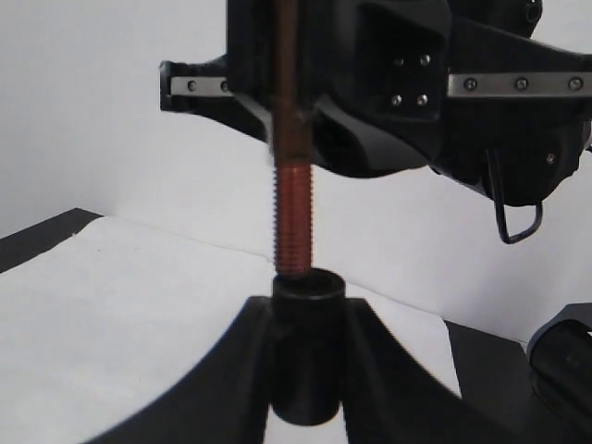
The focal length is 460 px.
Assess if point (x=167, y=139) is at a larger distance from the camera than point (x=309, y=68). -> yes
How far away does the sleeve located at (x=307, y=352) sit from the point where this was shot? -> 0.100 metres
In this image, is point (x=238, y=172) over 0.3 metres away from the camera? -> yes
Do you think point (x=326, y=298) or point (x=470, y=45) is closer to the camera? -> point (x=326, y=298)
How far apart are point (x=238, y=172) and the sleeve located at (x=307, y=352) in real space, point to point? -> 0.630 metres
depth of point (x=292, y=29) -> 0.093 metres
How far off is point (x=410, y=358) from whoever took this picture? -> 0.087 metres
